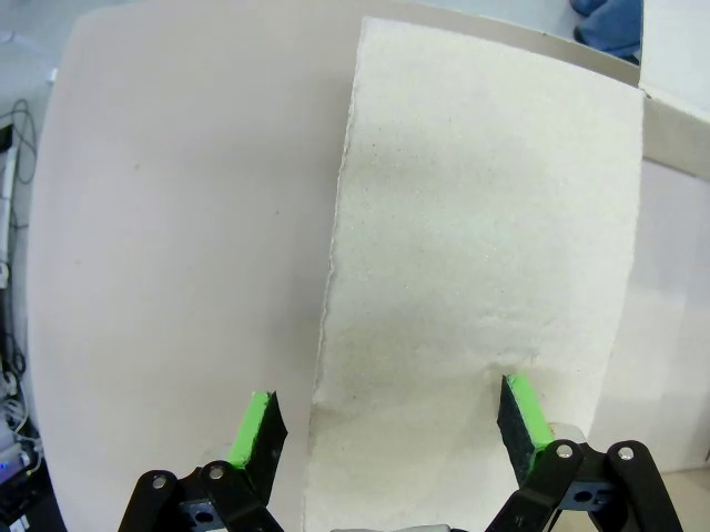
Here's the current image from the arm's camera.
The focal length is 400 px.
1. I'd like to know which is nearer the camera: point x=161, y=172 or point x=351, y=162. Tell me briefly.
I'd say point x=351, y=162.
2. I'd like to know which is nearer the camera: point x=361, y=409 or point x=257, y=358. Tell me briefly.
I'd say point x=361, y=409.
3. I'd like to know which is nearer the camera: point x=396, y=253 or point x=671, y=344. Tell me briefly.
I'd say point x=396, y=253.
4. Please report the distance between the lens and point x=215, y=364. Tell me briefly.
27.4 cm, roughly.
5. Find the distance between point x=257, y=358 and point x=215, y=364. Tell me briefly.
approx 3.4 cm
